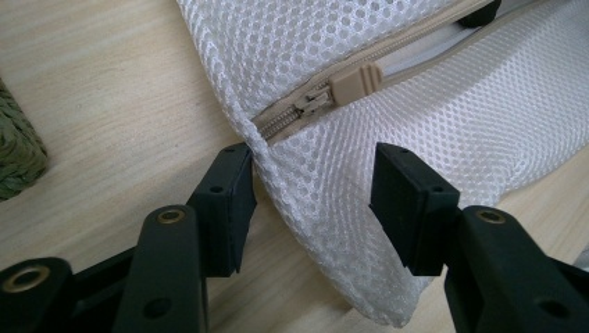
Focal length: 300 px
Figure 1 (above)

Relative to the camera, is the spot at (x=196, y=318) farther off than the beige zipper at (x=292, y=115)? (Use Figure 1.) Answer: no
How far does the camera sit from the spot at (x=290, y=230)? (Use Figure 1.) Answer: approximately 10.6 cm
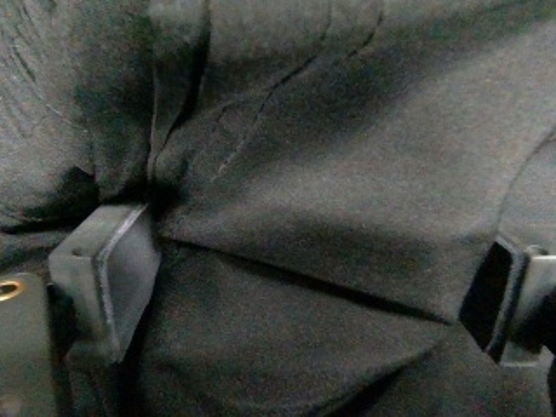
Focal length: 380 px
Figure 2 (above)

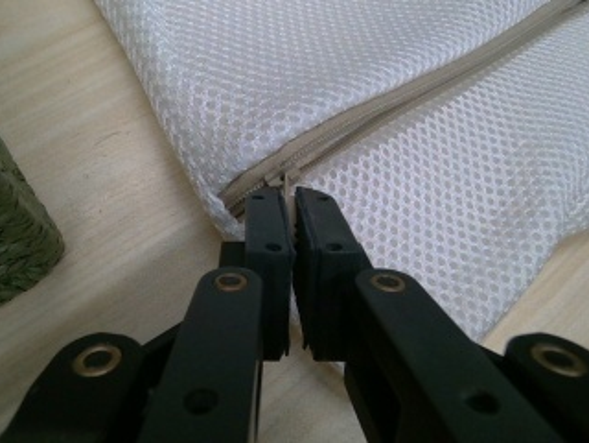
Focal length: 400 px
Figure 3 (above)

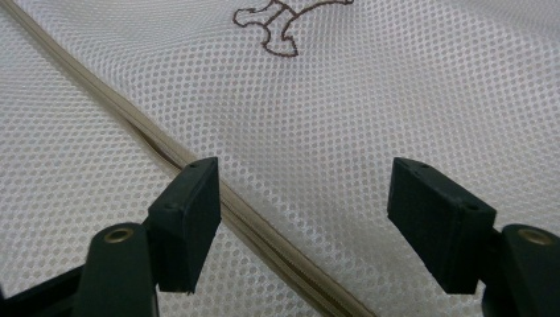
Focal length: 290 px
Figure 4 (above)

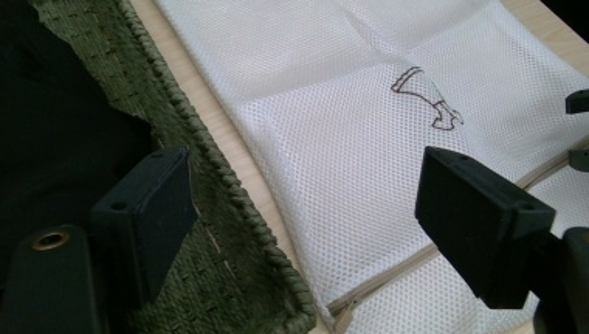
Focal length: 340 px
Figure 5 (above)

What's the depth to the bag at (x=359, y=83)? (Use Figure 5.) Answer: approximately 31.8 cm
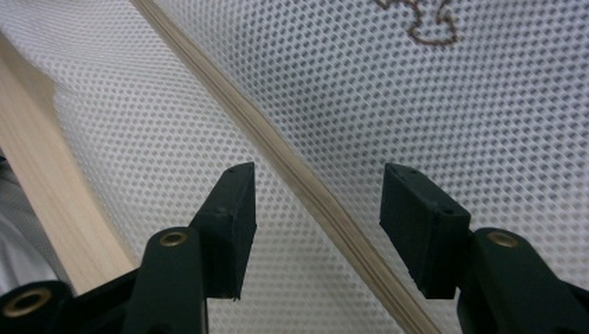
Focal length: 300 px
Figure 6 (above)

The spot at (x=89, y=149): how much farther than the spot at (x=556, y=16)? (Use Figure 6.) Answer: approximately 4.5 cm
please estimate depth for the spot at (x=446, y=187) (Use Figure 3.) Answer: approximately 14.4 cm
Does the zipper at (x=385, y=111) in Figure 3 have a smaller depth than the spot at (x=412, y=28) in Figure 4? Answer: yes
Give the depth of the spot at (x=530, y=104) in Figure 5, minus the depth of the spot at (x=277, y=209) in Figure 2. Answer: 29.0 cm
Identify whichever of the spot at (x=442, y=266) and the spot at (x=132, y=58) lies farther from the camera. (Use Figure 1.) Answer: the spot at (x=132, y=58)
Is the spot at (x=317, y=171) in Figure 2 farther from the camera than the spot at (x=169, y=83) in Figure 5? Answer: no
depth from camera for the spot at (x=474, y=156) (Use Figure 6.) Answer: approximately 13.4 cm
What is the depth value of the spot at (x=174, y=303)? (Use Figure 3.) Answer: approximately 11.5 cm
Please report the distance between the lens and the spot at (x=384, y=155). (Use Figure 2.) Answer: approximately 7.9 cm
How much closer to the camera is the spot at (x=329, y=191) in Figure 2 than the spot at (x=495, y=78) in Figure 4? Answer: 7.5 cm
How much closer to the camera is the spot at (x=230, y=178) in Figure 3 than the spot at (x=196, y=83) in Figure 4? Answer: 3.7 cm
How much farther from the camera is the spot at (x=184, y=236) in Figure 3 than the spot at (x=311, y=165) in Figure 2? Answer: 4.2 cm
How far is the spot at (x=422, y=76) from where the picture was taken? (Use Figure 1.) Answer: approximately 14.2 cm
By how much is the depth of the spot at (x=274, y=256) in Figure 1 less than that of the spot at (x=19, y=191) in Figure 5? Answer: 6.5 cm
